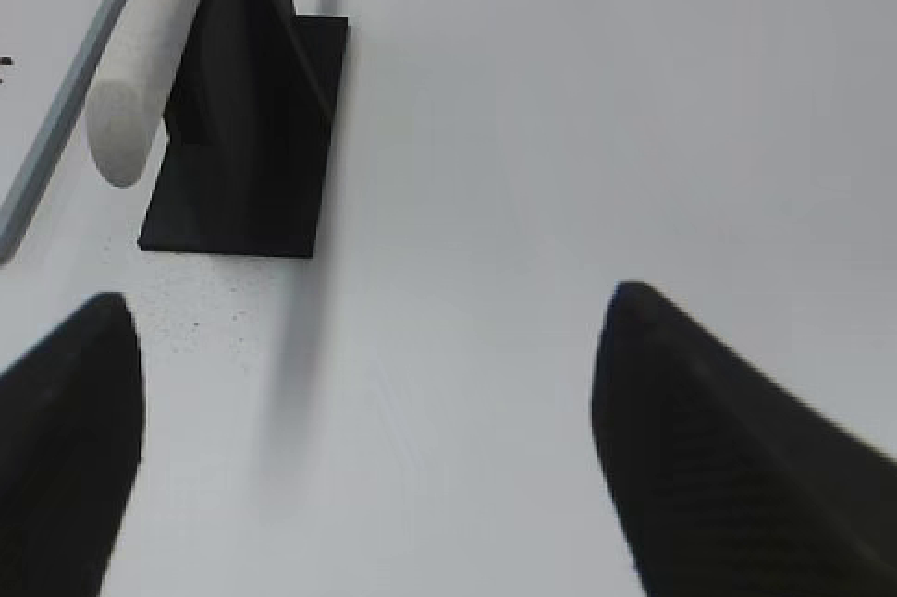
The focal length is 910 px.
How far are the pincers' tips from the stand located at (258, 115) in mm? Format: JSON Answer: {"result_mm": 313}
